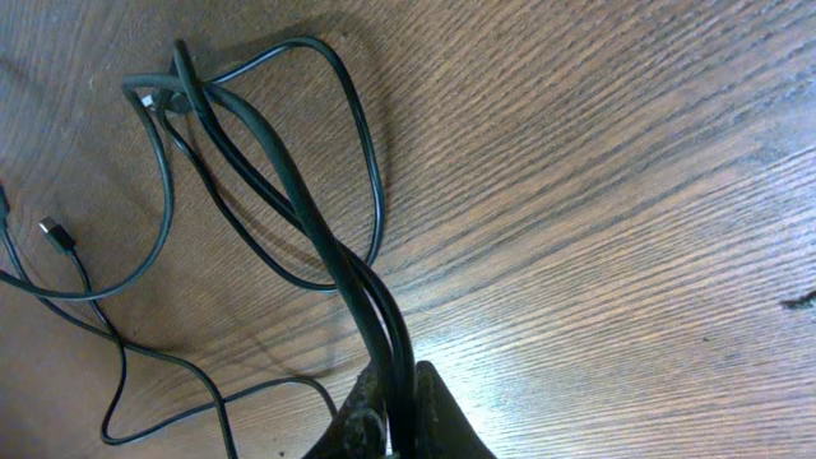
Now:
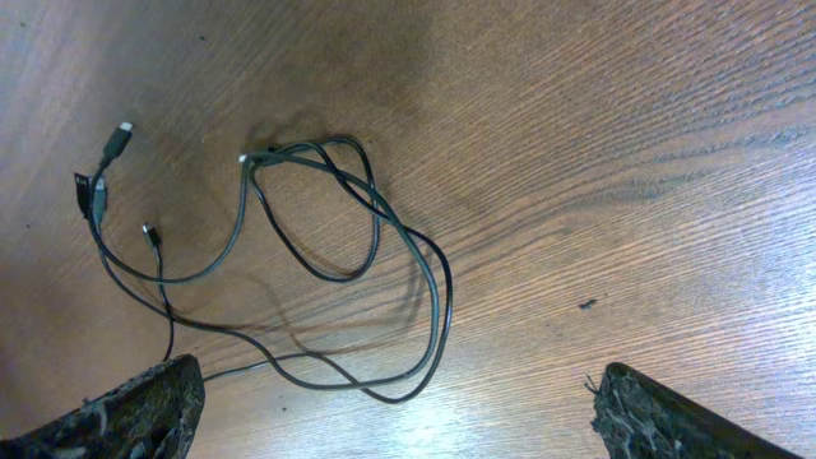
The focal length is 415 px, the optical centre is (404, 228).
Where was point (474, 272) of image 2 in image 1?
[559, 254]
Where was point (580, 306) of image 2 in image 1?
[786, 304]
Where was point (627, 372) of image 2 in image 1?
on the gripper
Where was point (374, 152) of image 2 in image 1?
[353, 52]
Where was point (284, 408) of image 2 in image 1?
[282, 453]
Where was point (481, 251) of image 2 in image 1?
[571, 216]
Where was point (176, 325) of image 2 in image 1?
[128, 352]
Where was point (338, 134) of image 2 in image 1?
[288, 28]
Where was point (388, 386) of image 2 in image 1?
hidden
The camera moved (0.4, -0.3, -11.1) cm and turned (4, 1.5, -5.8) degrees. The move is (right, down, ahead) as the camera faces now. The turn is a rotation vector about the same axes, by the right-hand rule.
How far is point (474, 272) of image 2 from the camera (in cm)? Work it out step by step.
Match in image 1: (559, 254)
Lens distortion: small
Without the rotation = (559, 254) rotated by (-4, -1.5, 5.8) degrees = (543, 298)
Shift in x = 543 − 474 = 69 px
Pixels from centre = 543 − 404 = 139 px
Depth = (focal length × move right − pixels from centre × move ahead) ÷ shift = (415 × 0.4 − 139 × (-11.1)) ÷ 69 = (166 − (-1542.9)) ÷ 69 = 1708.9 ÷ 69 = 24.8 cm
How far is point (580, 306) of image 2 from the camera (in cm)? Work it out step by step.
Match in image 1: (786, 304)
Lens distortion: small
Without the rotation = (786, 304) rotated by (-4, -1.5, 5.8) degrees = (762, 370)
Shift in x = 762 − 580 = 182 px
Pixels from centre = 762 − 404 = 358 px
Depth = (focal length × move right − pixels from centre × move ahead) ÷ shift = (415 × 0.4 − 358 × (-11.1)) ÷ 182 = (166 − (-3973.8)) ÷ 182 = 4139.8 ÷ 182 = 22.7 cm
